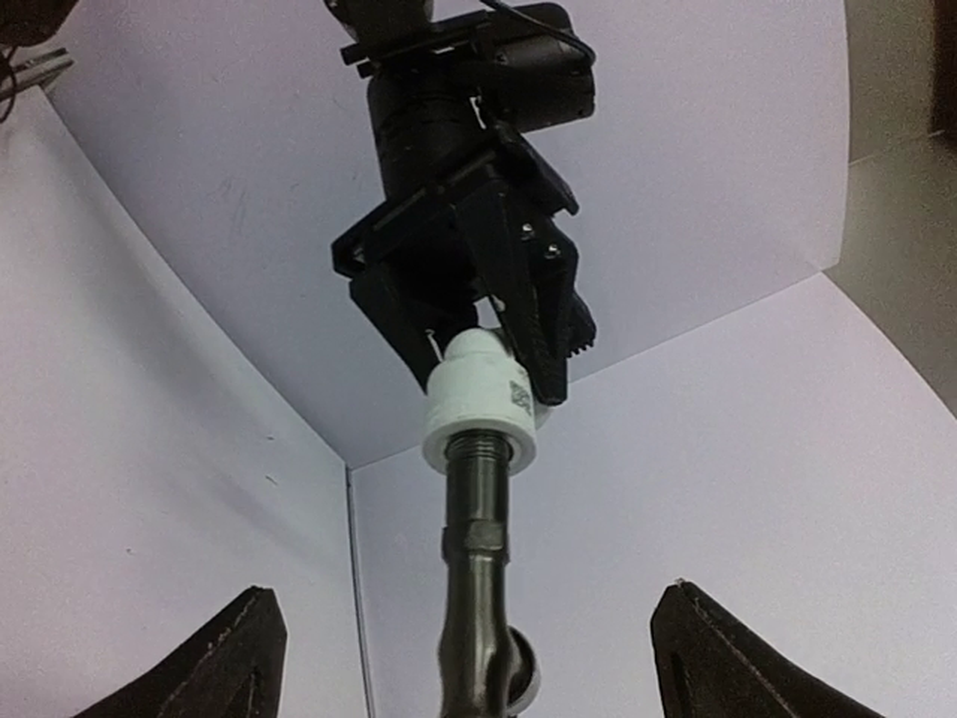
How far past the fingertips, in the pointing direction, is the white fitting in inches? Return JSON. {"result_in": 3.0}
